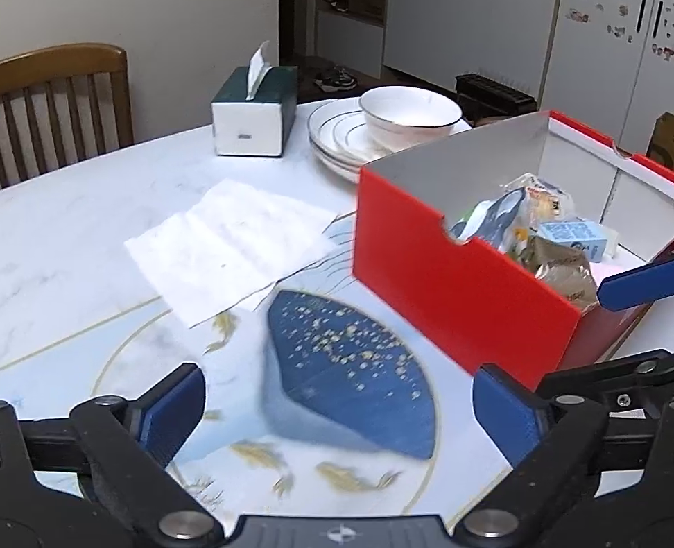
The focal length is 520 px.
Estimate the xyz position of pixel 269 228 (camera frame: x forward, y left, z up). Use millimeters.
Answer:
(511, 67, 45)

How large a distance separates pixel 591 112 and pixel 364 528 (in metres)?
2.212

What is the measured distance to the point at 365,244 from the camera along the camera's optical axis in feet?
1.422

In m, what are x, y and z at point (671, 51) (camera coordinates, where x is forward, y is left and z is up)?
(1.509, -1.246, 0.809)

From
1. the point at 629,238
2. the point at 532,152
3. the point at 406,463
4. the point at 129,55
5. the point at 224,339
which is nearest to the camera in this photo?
the point at 406,463

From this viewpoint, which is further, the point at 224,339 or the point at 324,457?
the point at 224,339

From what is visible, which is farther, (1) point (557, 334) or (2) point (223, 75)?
(2) point (223, 75)

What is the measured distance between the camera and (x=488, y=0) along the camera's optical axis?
204.4 cm

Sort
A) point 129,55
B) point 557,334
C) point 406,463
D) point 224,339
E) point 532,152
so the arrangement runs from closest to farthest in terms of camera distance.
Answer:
1. point 557,334
2. point 406,463
3. point 224,339
4. point 532,152
5. point 129,55

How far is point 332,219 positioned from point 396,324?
6.13 inches

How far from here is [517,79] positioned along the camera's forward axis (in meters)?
2.107

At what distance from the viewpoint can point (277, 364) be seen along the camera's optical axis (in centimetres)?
38.5

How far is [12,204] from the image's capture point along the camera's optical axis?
0.536 metres

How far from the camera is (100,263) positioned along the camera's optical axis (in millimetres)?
463

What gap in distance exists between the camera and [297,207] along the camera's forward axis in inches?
21.51

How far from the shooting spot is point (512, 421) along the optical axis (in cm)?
11.6

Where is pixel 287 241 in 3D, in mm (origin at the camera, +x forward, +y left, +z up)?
(500, 48, 32)

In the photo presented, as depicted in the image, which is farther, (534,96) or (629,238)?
(534,96)

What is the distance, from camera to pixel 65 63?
99.5 centimetres

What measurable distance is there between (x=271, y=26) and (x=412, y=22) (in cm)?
135.6

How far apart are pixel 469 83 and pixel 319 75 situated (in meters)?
1.043

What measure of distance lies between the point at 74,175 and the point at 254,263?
306 mm

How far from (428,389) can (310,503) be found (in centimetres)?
12.4
